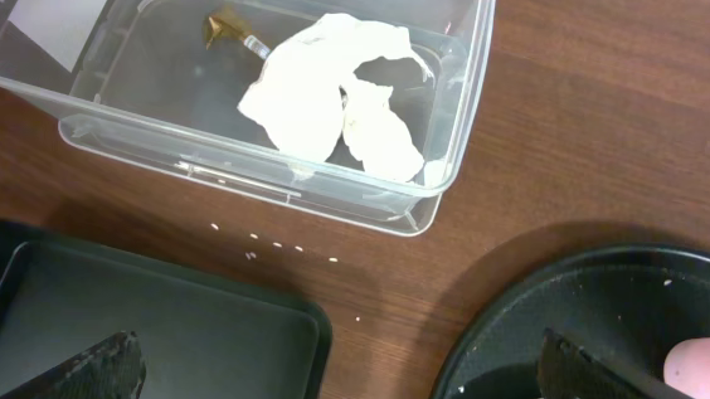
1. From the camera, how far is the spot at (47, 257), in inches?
~12.4 inches
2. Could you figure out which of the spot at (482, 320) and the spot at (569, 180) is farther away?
the spot at (569, 180)
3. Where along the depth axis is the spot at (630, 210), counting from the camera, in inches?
~13.9 inches
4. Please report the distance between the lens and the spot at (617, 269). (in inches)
~13.1 inches
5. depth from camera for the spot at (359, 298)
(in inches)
~12.6 inches
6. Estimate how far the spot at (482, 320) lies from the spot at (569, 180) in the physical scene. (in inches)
~5.8 inches
